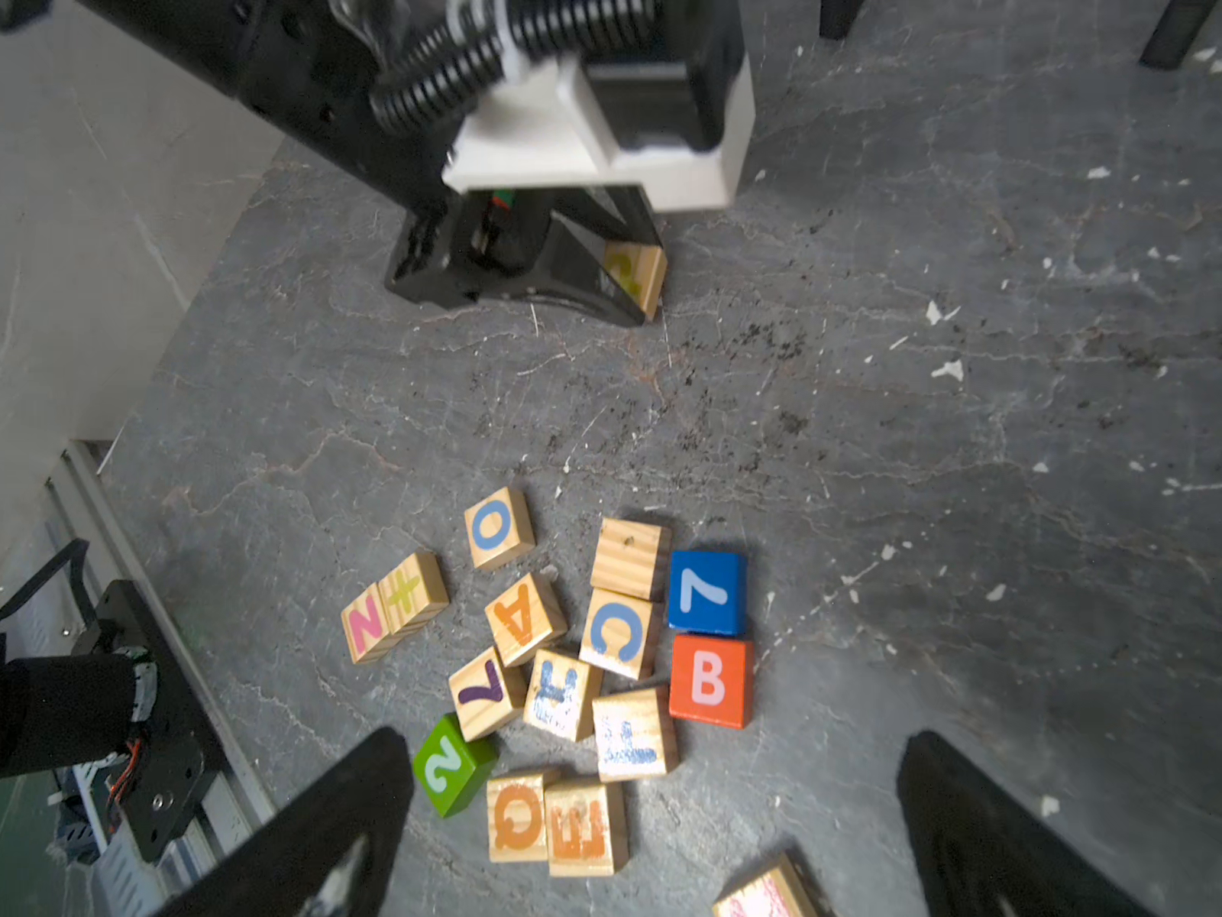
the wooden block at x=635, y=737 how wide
3.2 centimeters
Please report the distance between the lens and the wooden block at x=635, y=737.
20.6 centimeters
